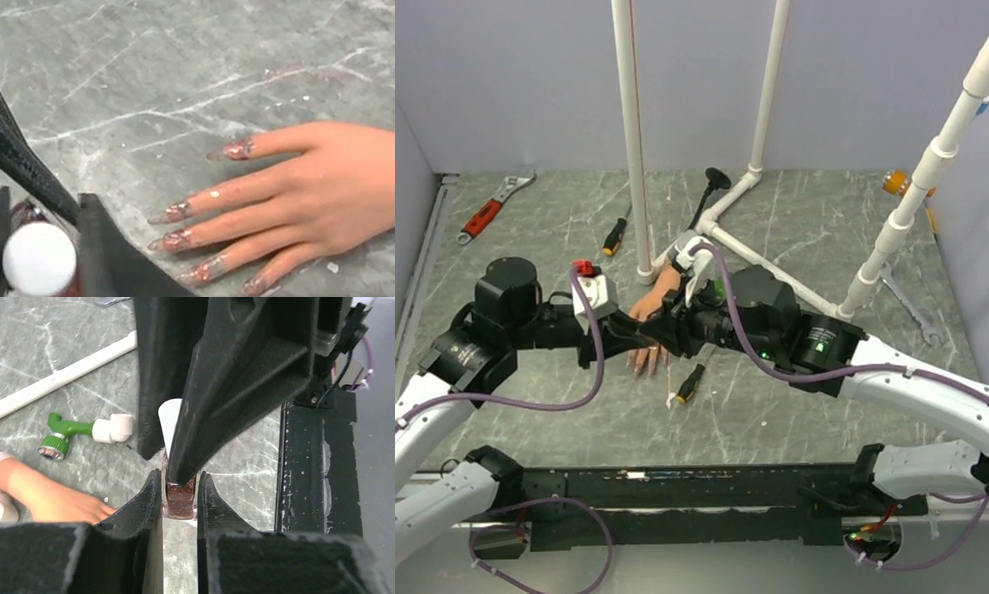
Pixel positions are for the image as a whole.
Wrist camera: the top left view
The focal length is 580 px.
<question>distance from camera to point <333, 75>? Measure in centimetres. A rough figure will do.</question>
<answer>About 48 centimetres.</answer>
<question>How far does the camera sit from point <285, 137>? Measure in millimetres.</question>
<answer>About 412 millimetres.</answer>
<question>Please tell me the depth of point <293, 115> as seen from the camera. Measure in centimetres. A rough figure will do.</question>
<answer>About 46 centimetres.</answer>
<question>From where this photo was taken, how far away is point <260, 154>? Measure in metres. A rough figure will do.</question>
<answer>About 0.41 metres.</answer>
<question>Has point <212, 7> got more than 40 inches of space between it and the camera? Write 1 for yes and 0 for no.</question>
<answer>0</answer>
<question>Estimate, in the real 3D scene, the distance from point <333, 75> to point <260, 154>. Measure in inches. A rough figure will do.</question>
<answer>About 4 inches.</answer>
